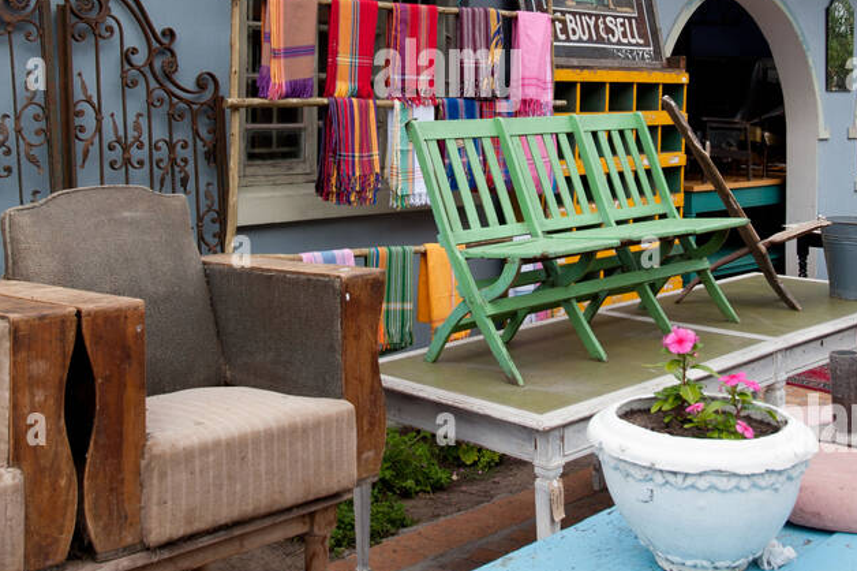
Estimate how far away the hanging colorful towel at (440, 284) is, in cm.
487.1
